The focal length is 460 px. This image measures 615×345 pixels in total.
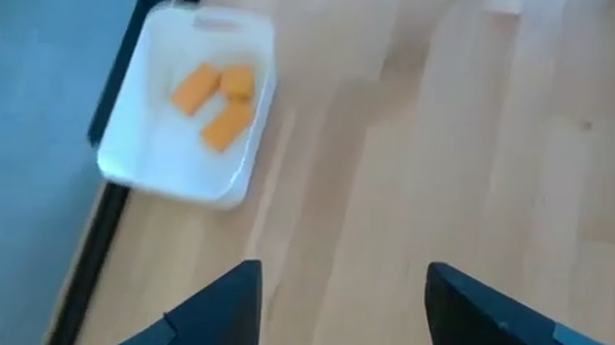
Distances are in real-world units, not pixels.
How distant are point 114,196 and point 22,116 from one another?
1334 millimetres

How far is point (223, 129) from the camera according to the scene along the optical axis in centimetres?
53.6

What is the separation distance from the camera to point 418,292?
18.42 inches

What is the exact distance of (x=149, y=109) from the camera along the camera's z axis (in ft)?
1.757

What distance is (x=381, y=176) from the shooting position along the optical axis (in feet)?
1.683

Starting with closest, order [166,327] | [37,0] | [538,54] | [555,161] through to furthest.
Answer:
[166,327] < [555,161] < [538,54] < [37,0]

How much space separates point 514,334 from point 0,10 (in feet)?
7.112

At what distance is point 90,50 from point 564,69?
5.168ft

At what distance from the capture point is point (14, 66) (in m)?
1.669

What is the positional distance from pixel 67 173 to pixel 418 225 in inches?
53.00

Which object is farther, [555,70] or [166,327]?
[555,70]

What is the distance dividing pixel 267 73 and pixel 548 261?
353 mm

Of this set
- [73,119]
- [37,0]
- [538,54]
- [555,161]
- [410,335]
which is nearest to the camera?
[410,335]

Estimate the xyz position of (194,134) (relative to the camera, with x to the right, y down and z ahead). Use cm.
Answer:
(-13.3, -4.4, 54.6)

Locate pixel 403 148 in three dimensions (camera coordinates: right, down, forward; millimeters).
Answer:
(106, -25, 521)

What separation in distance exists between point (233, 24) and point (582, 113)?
0.395m

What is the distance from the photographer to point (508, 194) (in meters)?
0.494

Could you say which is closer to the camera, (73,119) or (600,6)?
(600,6)

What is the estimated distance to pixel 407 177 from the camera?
0.510 metres

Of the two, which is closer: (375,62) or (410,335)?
(410,335)

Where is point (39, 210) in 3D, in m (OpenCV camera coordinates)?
(-0.859, 0.121, 1.455)

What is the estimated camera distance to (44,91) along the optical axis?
1.616 meters

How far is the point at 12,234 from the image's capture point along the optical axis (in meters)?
1.435
